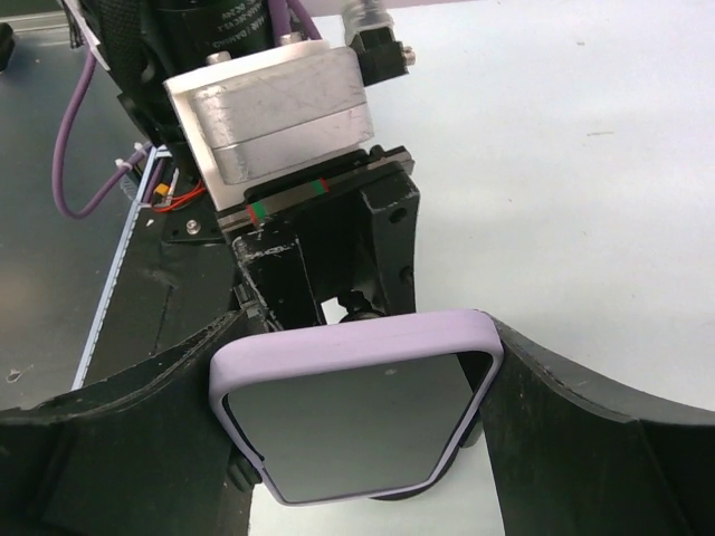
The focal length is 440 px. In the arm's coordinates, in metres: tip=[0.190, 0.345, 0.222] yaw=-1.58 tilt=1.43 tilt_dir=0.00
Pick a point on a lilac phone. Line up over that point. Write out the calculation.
Lilac phone: pixel (358, 436)
Going straight down, the gripper lands at: (388, 435)
Offset right in the image ≈ -0.002 m
Offset up in the image ≈ -0.035 m
Image right, in the arm's axes = (cos(yaw), sin(yaw)) = (cos(-1.58), sin(-1.58)) = (-0.009, -1.000)
Image up, in the arm's axes = (-sin(yaw), cos(yaw)) = (1.000, -0.009)
Move = offset right · image right + offset up · image up = -0.002 · (-0.009, -1.000) + (-0.035) · (1.000, -0.009) = (-0.035, 0.002) m
New position = tip + move = (0.190, 0.345) + (-0.035, 0.002) = (0.155, 0.347) m
Length of the move = √((-0.035)² + 0.002²) = 0.035 m
Lined up to begin with (within 0.02 m)? 0.035 ≥ 0.02, so no
